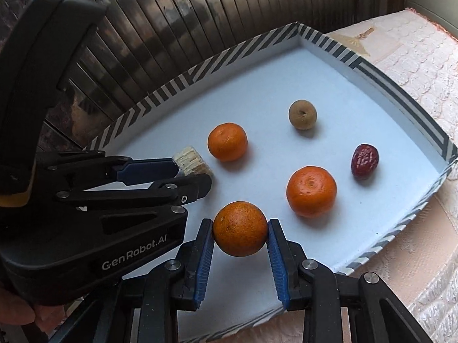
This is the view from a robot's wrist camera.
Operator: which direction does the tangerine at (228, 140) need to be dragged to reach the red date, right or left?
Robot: right
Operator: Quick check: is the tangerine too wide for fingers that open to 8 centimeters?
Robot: No.
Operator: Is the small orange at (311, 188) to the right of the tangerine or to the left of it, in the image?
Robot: right
